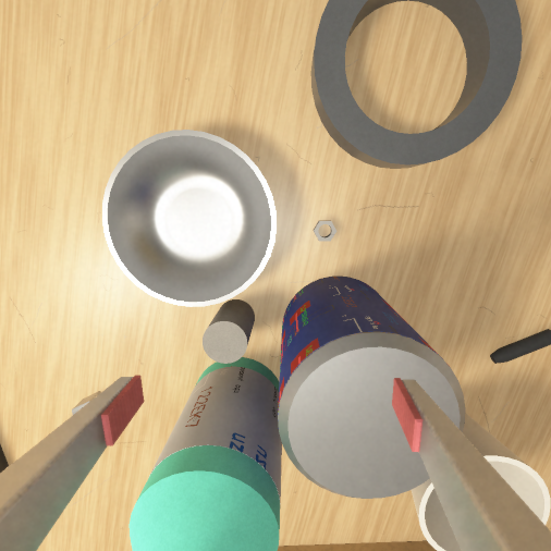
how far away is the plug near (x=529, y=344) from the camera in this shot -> 22.8 centimeters
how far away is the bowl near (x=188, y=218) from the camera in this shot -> 22.4 centimeters
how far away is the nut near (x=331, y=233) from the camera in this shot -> 22.0 centimeters
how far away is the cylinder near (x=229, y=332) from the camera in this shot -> 19.6 centimeters
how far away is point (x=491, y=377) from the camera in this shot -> 24.3 centimeters
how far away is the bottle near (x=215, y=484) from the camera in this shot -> 13.9 centimeters
